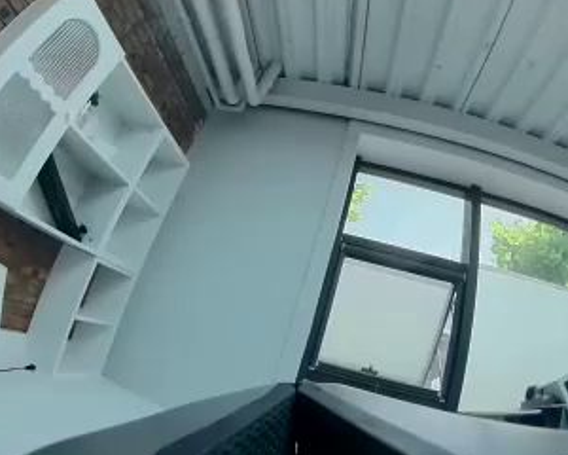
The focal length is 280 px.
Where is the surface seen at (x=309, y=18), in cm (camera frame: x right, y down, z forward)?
(14.9, -129.8, 156.5)

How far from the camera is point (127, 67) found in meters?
0.935

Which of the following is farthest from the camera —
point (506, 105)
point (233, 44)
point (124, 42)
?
point (506, 105)

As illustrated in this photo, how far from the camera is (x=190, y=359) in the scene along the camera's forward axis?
4.555ft

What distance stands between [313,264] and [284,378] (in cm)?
61.8

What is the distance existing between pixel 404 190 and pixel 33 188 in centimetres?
219.4

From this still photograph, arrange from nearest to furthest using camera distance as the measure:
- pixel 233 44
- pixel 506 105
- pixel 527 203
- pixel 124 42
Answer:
pixel 124 42 → pixel 233 44 → pixel 506 105 → pixel 527 203

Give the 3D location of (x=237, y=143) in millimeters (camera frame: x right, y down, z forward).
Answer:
(-324, -591, 1962)

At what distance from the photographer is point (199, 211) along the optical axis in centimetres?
175.7

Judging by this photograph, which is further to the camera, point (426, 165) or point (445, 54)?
point (426, 165)

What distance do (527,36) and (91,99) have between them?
2.104m

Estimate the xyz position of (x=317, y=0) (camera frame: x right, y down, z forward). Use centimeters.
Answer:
(18.1, -131.0, 142.3)

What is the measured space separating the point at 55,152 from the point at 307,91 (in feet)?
5.193

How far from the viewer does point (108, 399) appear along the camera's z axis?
2.957ft

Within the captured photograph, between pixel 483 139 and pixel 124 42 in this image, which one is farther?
pixel 483 139

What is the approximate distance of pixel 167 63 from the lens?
5.033 ft

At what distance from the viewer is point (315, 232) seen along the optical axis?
1.626m

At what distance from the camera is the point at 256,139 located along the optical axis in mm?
1959

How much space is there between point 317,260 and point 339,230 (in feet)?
1.128

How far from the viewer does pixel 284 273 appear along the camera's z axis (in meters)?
1.537

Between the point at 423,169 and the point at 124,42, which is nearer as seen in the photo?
the point at 124,42

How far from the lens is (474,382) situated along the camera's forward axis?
145.3 centimetres

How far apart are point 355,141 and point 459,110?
0.789 m
